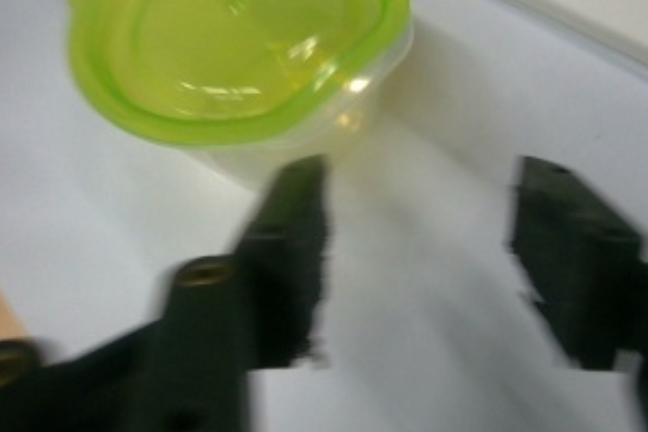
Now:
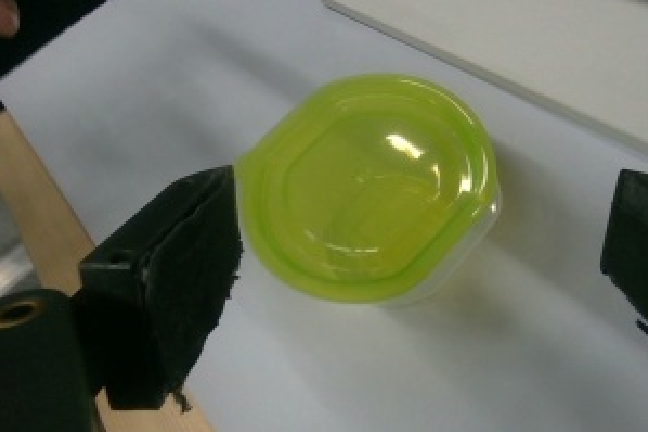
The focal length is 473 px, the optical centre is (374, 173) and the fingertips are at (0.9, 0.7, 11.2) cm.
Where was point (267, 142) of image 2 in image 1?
out of view
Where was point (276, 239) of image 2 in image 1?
[113, 77]
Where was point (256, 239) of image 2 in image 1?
[84, 74]
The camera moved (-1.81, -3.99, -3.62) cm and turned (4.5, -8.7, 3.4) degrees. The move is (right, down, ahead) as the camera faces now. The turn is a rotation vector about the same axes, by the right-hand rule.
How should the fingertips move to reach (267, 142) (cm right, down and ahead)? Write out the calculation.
Match in image 1: out of view, so can't triangulate
Estimated depth: about 21.6 cm
Right of the camera = (x - centre x) * depth / focal length = (267 - 374) * 21.6 / 473 = -4.9 cm
Down from the camera = (y - centre y) * depth / focal length = (142 - 173) * 21.6 / 473 = -1.4 cm
From the fingertips = (right, down, depth) - fingertips = (-4.9, -1.4, 21.6) - (0.9, 0.7, 11.2) = (-5.8, -2.1, 10.4) cm
Would closing now pinch that exact spot? no
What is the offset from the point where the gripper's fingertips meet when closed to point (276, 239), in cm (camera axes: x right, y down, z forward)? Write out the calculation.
Match in image 1: (113, 77)
Lens distortion: small
Corrected for the turn = (113, 77) rotated by (-4.5, 8.7, -3.4) degrees = (199, 133)
Shift in y = 133 - 239 = -106 px
Pixels from centre = 133 - 173 = -40 px
Depth = (focal length * move down - pixels from centre * move ahead) / shift = (473 * (-3.99) - (-40) * (-3.62)) / (-106) = (-1887.27 - 144.8) / (-106) = -2032.07 / (-106) = 19.2 cm
Right of the camera = (x - centre x) * depth / focal length = (276 - 374) * 19.2 / 473 = -4.0 cm
Down from the camera = (y - centre y) * depth / focal length = (239 - 173) * 19.2 / 473 = 2.7 cm
From the fingertips = (right, down, depth) - fingertips = (-4.0, 2.7, 19.2) - (0.9, 0.7, 11.2) = (-4.9, 2.0, 8.0) cm
Would closing now pinch that exact spot? no
